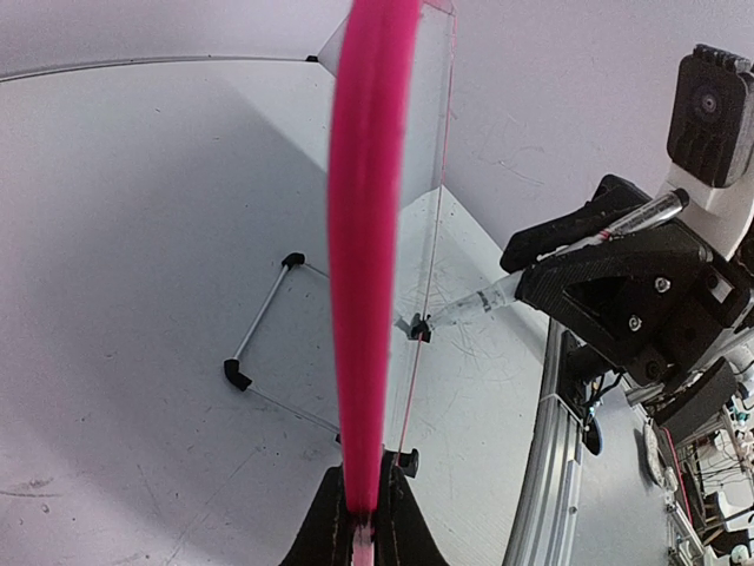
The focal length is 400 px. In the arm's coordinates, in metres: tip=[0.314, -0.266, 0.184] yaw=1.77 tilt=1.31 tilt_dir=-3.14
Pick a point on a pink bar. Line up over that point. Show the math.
Pink bar: pixel (368, 236)
Where the gripper would land: (196, 533)
Offset right in the picture ≈ -0.045 m (measured parallel to the ground, though from here the point appears right of the landing spot)
Offset up in the picture ≈ -0.001 m
Picture right, in the arm's axes = (cos(yaw), sin(yaw)) = (cos(1.77), sin(1.77)) = (-0.198, 0.980)
Picture up, in the arm's axes = (-sin(yaw), cos(yaw)) = (-0.980, -0.198)
Move = offset right · picture right + offset up · picture up = -0.045 · (-0.198, 0.980) + (-0.001) · (-0.980, -0.198) = (0.010, -0.044) m
New position = tip + move = (0.314, -0.266) + (0.010, -0.044) = (0.324, -0.310) m
Length of the move = √(0.010² + (-0.044)²) = 0.045 m
Lined up already (within 0.02 m)? 0.045 ≥ 0.02, so no
